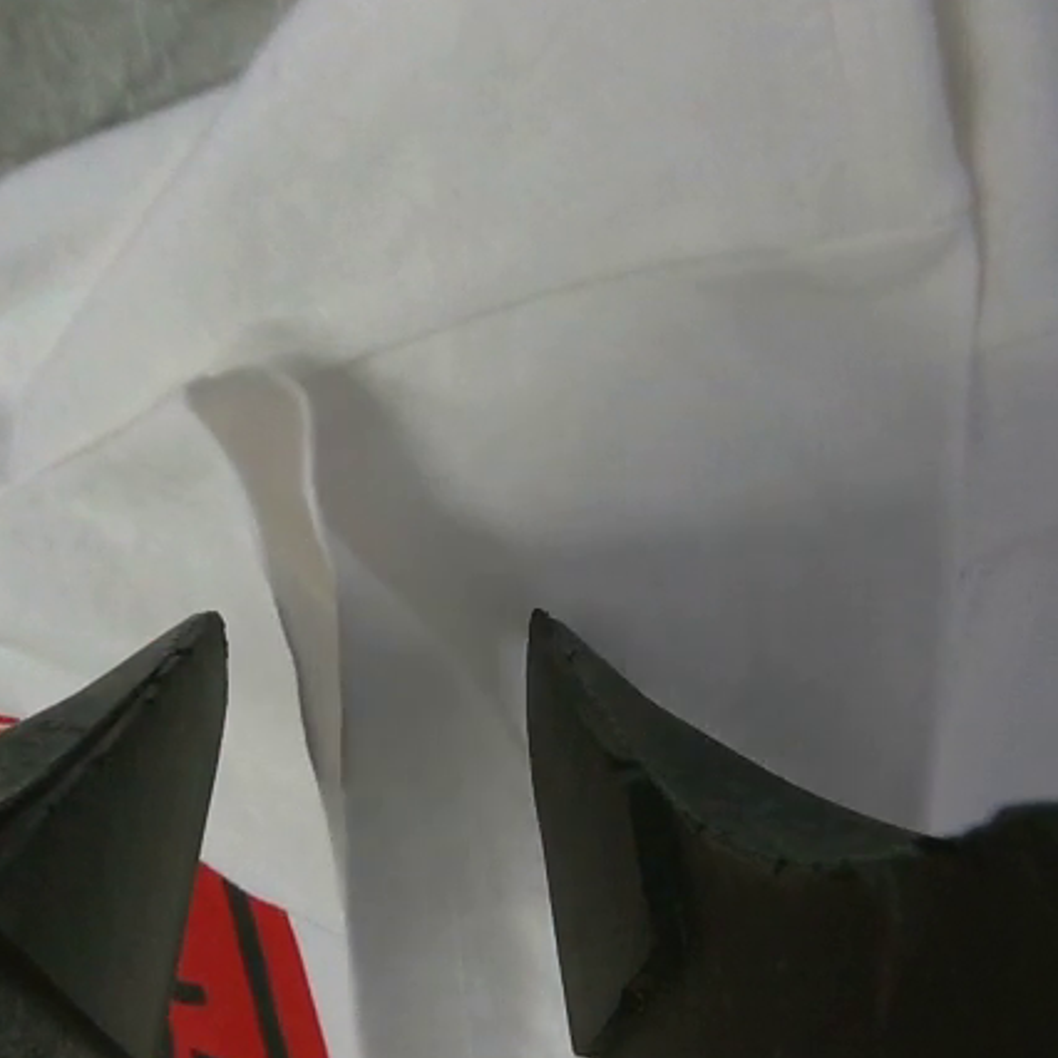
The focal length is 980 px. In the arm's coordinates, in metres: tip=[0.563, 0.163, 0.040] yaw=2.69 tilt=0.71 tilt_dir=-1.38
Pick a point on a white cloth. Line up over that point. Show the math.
White cloth: pixel (689, 289)
Spot straight below the gripper: (433, 587)
Offset right in the picture ≈ 0.039 m
Offset up in the picture ≈ 0.051 m
Picture right, in the arm's axes = (cos(yaw), sin(yaw)) = (cos(2.69), sin(2.69)) = (-0.900, 0.436)
Picture up, in the arm's axes = (-sin(yaw), cos(yaw)) = (-0.436, -0.900)
Move = offset right × picture right + offset up × picture up = 0.039 × (-0.900, 0.436) + 0.051 × (-0.436, -0.900) = (-0.057, -0.029) m
Target = tip + move = (0.563, 0.163) + (-0.057, -0.029) = (0.506, 0.134) m
Distance to move = √((-0.057)² + (-0.029)²) = 0.064 m
Lined up to begin with (within 0.02 m)? 0.064 ≥ 0.02, so no
